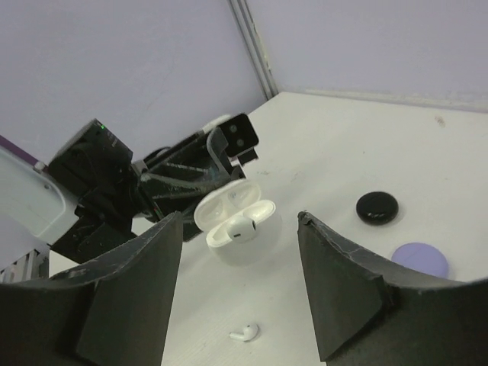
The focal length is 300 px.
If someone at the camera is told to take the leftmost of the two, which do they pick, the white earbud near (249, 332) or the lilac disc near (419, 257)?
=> The white earbud
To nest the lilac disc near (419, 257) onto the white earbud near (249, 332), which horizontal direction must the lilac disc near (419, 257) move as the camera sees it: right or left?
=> Left
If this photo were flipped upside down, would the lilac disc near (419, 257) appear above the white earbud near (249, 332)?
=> No
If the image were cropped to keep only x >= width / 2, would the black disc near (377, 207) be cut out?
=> No
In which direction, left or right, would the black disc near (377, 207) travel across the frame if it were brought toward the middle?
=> Left
